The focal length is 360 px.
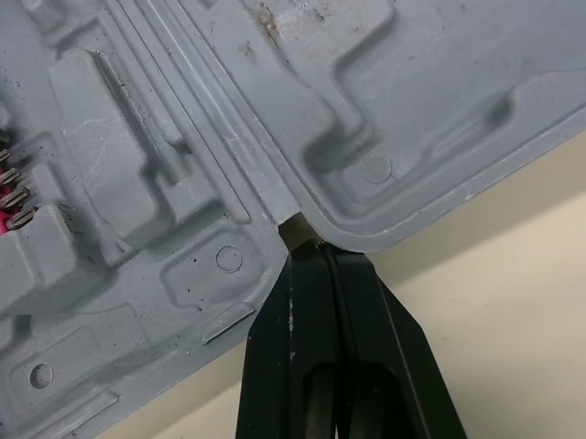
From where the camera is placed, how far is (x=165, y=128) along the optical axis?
10.1 cm

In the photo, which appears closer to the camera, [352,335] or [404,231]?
[352,335]

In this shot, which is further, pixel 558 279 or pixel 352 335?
pixel 558 279

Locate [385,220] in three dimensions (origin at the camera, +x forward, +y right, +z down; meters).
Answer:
(0.085, 0.022, 0.000)

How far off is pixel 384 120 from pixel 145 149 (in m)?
0.069

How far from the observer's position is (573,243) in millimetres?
95

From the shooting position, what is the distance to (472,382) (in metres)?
0.095

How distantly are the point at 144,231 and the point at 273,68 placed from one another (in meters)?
0.060

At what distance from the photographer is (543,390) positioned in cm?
9.3

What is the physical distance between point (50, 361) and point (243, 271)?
0.066 meters

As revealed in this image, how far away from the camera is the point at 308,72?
0.102 meters

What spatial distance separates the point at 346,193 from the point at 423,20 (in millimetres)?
56

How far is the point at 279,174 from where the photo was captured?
0.094 meters

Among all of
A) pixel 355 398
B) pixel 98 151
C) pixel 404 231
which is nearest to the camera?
pixel 355 398

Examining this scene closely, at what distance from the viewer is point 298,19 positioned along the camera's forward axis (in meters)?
0.107

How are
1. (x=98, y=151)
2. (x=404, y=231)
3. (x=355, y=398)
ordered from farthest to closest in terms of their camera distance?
(x=98, y=151) → (x=404, y=231) → (x=355, y=398)

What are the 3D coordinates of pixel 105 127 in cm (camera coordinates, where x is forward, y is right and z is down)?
(10.5, -5.6, -2.8)

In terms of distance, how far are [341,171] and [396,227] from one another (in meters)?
0.024

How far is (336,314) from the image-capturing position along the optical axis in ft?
0.223

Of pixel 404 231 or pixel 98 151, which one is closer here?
pixel 404 231

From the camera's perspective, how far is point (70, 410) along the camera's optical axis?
9.3 centimetres

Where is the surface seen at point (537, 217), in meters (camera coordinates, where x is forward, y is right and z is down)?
(0.096, 0.066, -0.001)

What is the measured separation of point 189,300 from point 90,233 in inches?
1.46
